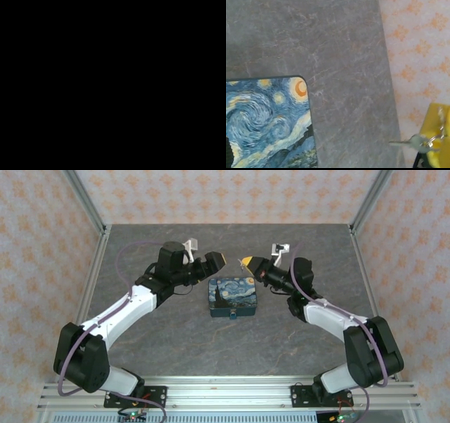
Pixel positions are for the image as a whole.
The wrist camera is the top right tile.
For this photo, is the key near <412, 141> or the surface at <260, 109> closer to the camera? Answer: the key near <412, 141>
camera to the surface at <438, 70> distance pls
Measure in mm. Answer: around 681mm
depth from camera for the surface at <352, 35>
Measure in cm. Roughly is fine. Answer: around 55cm
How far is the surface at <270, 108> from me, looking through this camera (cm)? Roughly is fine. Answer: around 24cm
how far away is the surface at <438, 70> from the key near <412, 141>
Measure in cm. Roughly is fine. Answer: around 58cm
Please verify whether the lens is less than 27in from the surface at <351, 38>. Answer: yes
